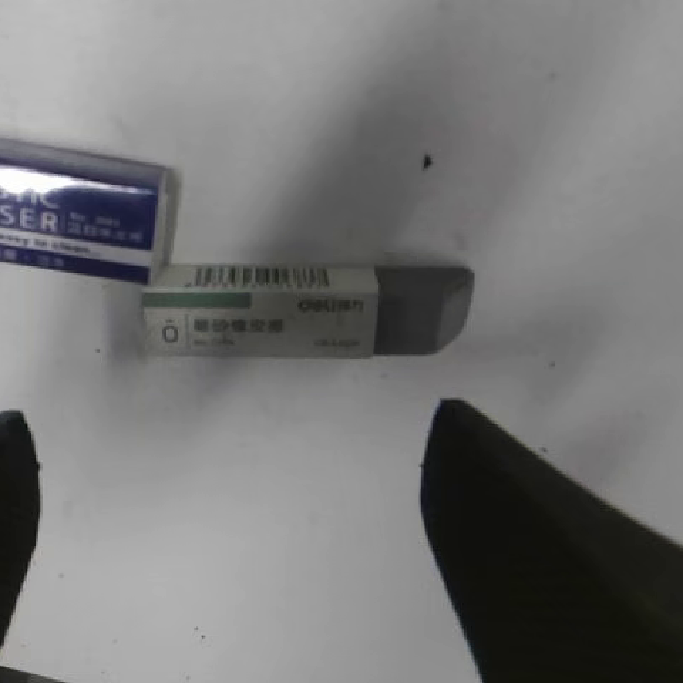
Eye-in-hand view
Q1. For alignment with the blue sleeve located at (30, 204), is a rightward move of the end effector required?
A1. No.

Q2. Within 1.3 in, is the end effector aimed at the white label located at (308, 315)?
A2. Yes.

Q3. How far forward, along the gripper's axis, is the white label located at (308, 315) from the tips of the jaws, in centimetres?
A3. 2.6 cm in the pointing direction.

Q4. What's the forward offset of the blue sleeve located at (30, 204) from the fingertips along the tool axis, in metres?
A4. 0.024 m more.

